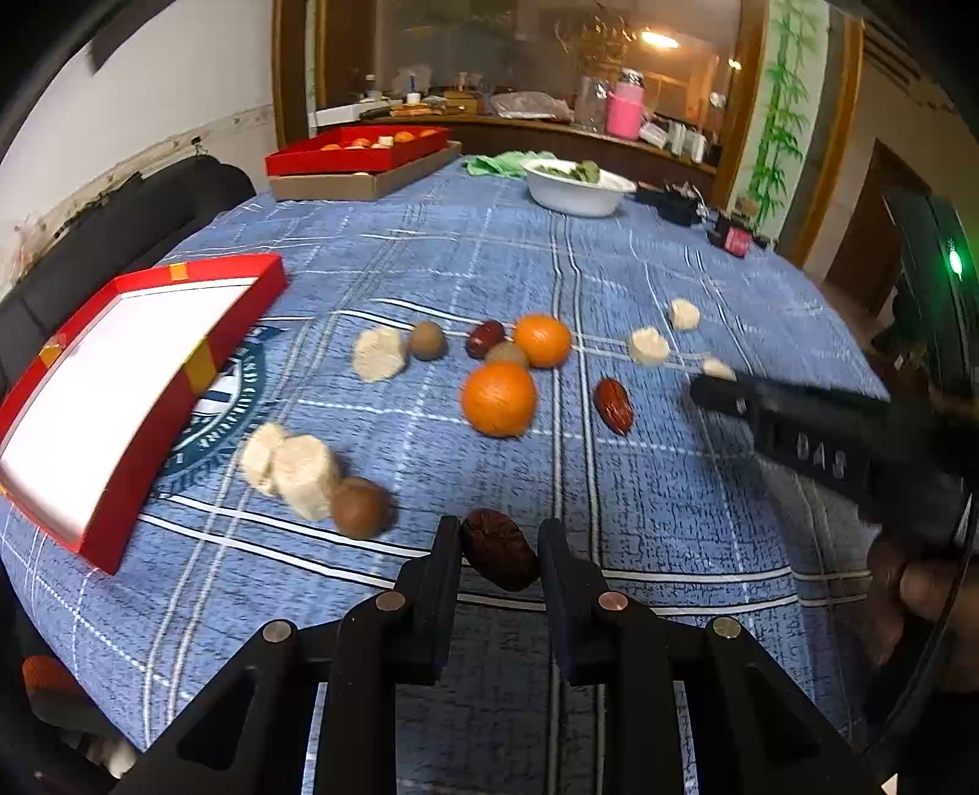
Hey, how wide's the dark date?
1.9 cm
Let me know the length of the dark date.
3.0 cm
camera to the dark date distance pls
11.1 cm
